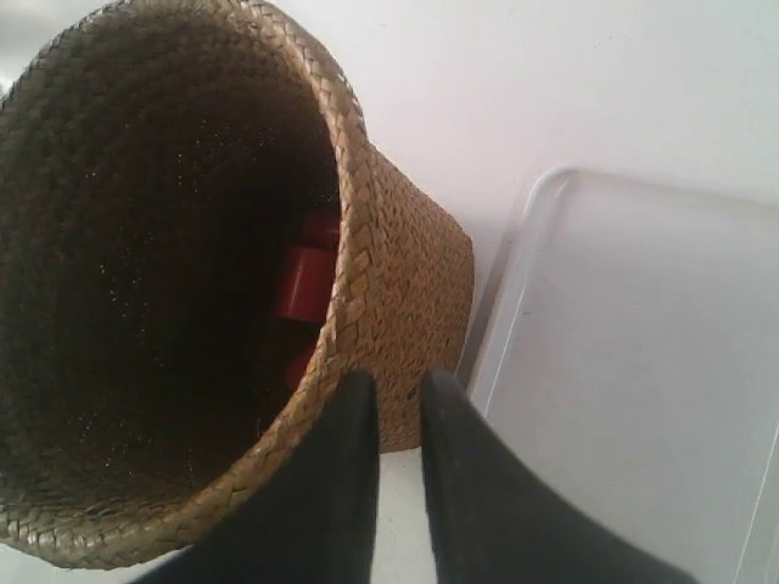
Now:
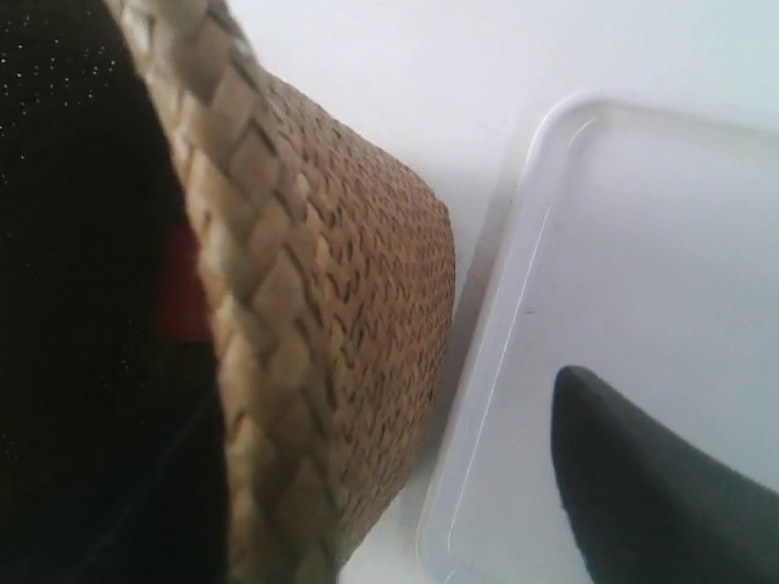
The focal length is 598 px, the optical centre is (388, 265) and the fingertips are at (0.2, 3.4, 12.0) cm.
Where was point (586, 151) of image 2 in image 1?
[563, 203]
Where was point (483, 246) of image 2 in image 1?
[495, 270]
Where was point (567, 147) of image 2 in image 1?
[550, 202]
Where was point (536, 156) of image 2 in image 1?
[531, 207]
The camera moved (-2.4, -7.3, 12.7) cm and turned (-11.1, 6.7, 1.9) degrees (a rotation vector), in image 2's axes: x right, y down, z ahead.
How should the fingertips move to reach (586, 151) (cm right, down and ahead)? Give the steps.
In image 1: (563, 203)
Lens distortion: small
With the camera's turn undone = (563, 203) rotated by (11.1, -6.7, -1.9) degrees = (490, 80)
Parallax in x = 490 − 586 = -96 px
Pixels from centre = 490 − 388 = 102 px
Depth = (focal length × move right − pixels from centre × move ahead) / parallax = (598 × (-2.4) − 102 × 12.7) / (-96) = (-1435.2 − 1295.4) / (-96) = -2730.6 / (-96) = 28.4 cm
Right of the camera = (x − centre x) × depth / focal length = (586 − 388) × 28.4 / 598 = 9.4 cm
Down from the camera = (y − centre y) × depth / focal length = (151 − 265) × 28.4 / 598 = -5.4 cm
From the fingertips = (right, down, depth) − fingertips = (9.4, -5.4, 28.4) − (0.2, 3.4, 12.0) = (9.2, -8.8, 16.4) cm
Would the fingertips close on that exact spot? no
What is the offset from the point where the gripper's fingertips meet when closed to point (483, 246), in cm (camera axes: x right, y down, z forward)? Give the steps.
In image 1: (495, 270)
Lens distortion: small
With the camera's turn undone = (495, 270) rotated by (11.1, -6.7, -1.9) degrees = (423, 151)
Parallax in y = 151 − 246 = -95 px
Pixels from centre = 151 − 265 = -114 px
Depth = (focal length × move down − pixels from centre × move ahead) / parallax = (598 × (-7.3) − (-114) × 12.7) / (-95) = (-4365.4 − (-1447.8)) / (-95) = -2917.6 / (-95) = 30.7 cm
Right of the camera = (x − centre x) × depth / focal length = (483 − 388) × 30.7 / 598 = 4.9 cm
Down from the camera = (y − centre y) × depth / focal length = (246 − 265) × 30.7 / 598 = -1.0 cm
From the fingertips = (right, down, depth) − fingertips = (4.9, -1.0, 30.7) − (0.2, 3.4, 12.0) = (4.7, -4.4, 18.7) cm
Would the fingertips close on that exact spot? no
